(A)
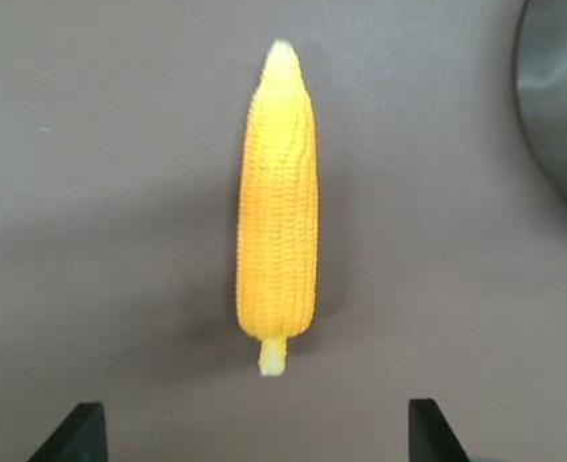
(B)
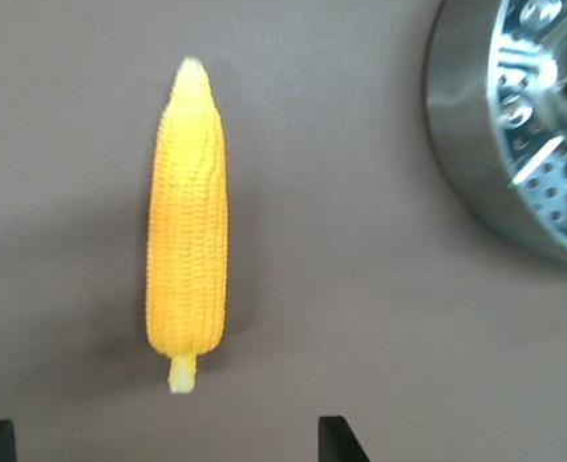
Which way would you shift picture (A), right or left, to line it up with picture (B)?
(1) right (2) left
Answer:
2
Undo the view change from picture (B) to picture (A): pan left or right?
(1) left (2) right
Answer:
2
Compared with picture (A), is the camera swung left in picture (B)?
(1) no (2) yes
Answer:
1
